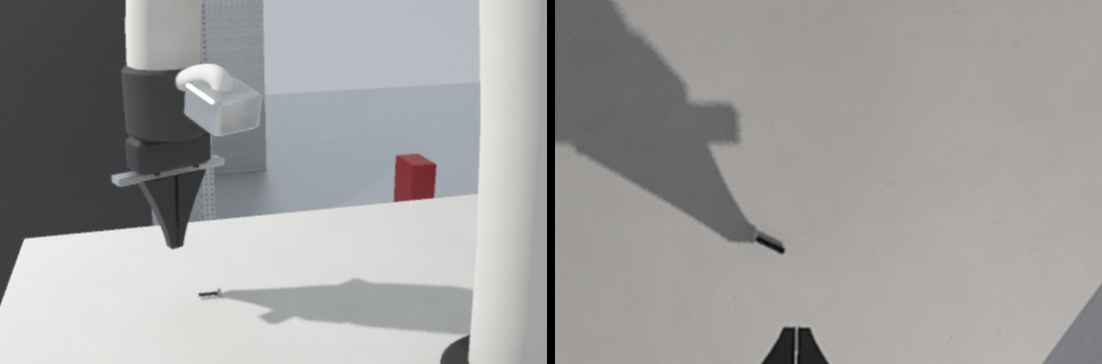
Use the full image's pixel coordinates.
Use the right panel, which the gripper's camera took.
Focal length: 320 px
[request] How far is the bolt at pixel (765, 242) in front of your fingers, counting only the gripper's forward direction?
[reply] 3.6 centimeters
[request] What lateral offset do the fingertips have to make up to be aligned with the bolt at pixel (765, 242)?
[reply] left: 1.6 centimeters
